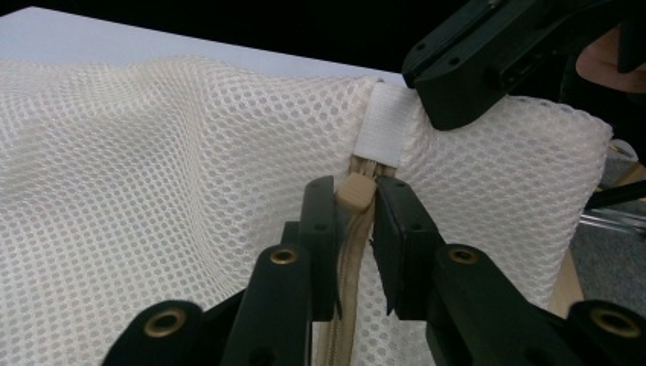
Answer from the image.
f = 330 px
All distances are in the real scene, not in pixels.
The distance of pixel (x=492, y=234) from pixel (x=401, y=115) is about 56mm.
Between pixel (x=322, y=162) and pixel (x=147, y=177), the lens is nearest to pixel (x=322, y=162).
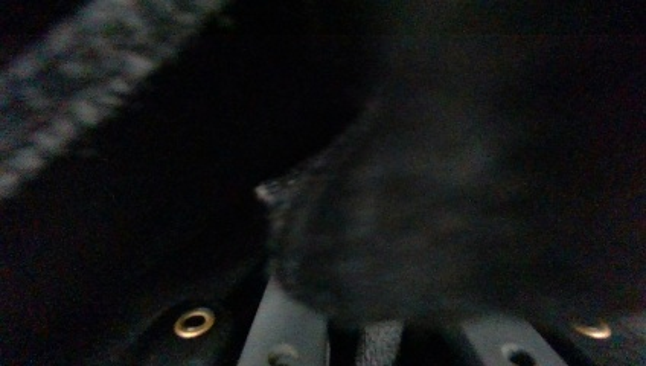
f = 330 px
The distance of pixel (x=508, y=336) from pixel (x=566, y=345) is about 10mm.
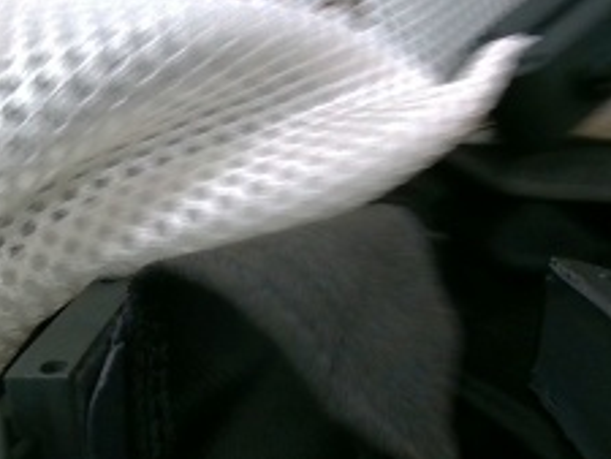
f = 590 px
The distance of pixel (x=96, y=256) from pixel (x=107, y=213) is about 7mm.
